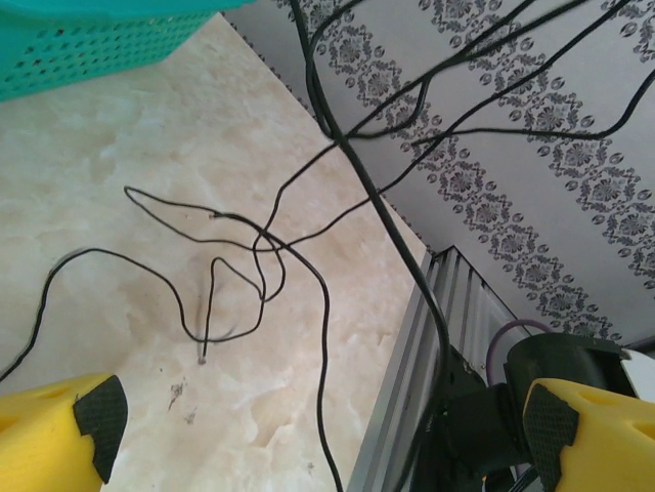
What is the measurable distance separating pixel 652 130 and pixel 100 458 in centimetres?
60.4

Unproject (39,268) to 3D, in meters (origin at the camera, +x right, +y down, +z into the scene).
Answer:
(-0.149, 0.010, 0.211)

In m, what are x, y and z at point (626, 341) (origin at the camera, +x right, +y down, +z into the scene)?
(0.450, 0.136, 0.585)

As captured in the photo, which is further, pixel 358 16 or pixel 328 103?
pixel 328 103

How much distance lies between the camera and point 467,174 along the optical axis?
1.845 feet

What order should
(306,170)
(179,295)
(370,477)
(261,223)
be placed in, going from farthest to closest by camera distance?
(306,170)
(261,223)
(370,477)
(179,295)

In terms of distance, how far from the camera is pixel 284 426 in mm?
259

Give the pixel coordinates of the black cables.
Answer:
(343,144)

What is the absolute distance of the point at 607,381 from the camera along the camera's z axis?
0.904 ft

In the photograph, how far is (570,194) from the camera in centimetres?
52.5

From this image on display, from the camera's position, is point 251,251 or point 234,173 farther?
point 234,173

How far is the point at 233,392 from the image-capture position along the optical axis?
24.8 cm

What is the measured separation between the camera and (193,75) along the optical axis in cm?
39.7

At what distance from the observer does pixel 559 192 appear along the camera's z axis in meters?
0.529

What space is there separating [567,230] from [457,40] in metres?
0.291

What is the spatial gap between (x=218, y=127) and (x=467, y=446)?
13.99 inches

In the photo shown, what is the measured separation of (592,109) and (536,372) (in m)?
0.358

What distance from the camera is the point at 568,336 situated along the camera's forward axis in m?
0.301
